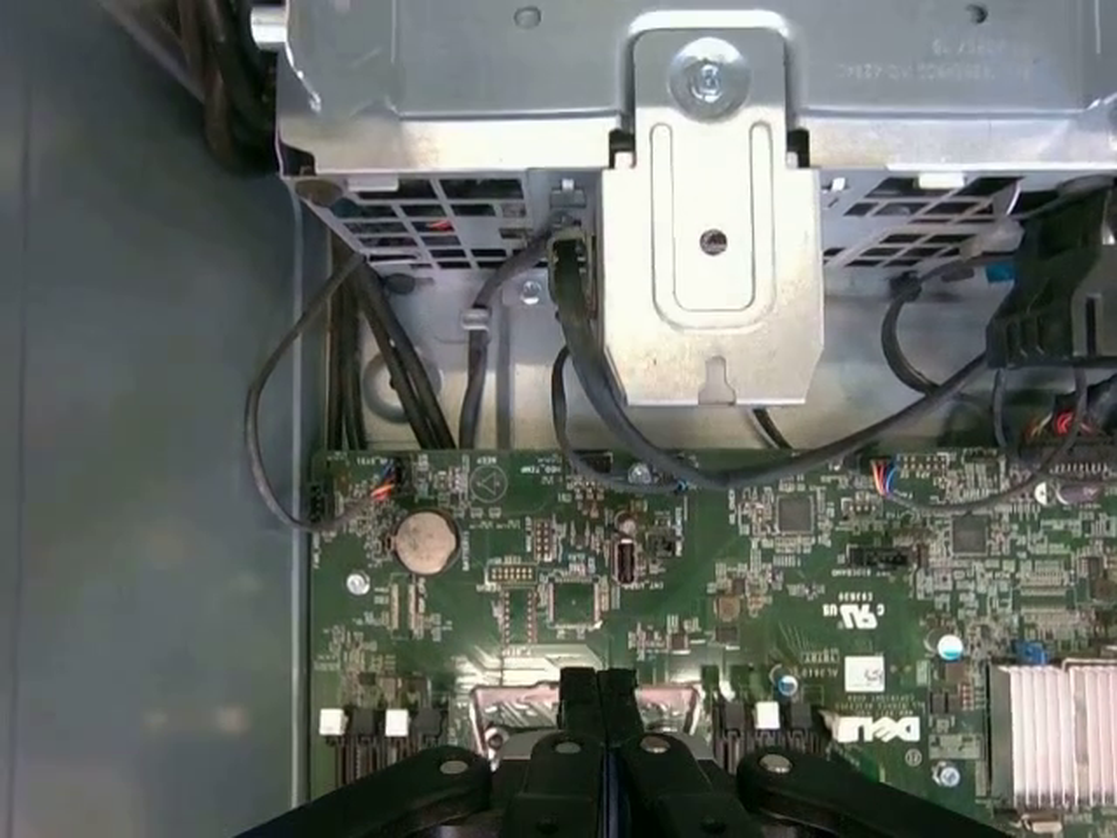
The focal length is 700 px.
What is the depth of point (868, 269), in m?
0.24
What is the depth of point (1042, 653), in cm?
22.5
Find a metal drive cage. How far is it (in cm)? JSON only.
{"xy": [707, 212], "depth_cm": 15.2}
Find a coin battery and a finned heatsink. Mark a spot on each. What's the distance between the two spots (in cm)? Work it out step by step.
Coin battery: at (426, 540), depth ≈ 22.5 cm
Finned heatsink: at (1055, 735), depth ≈ 21.7 cm
Difference in the image plane ≈ 21.0 cm
Depth difference = 22.5 − 21.7 = 0.8 cm
Total distance = √(difference in the image plane² + depth difference²) = √(21.0² + 0.8²) = 21.0 cm
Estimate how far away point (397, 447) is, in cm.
25.0
